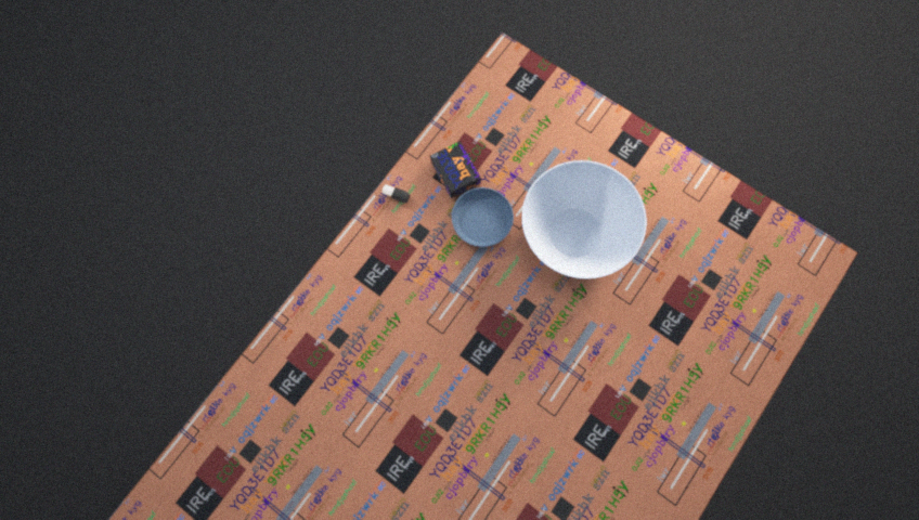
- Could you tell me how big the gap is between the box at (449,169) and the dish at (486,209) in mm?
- Around 7 mm
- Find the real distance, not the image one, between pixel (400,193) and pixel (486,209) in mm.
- Around 121 mm
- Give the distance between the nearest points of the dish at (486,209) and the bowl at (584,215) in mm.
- Around 29 mm
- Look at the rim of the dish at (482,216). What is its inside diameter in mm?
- Around 81 mm
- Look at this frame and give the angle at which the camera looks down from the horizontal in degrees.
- Around 76 degrees
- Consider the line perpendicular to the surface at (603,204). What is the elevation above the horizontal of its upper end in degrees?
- Around 40 degrees
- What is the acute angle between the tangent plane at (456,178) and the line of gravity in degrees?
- Around 90 degrees
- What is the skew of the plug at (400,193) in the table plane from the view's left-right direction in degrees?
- Around 23 degrees
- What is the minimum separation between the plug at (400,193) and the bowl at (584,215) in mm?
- Around 165 mm
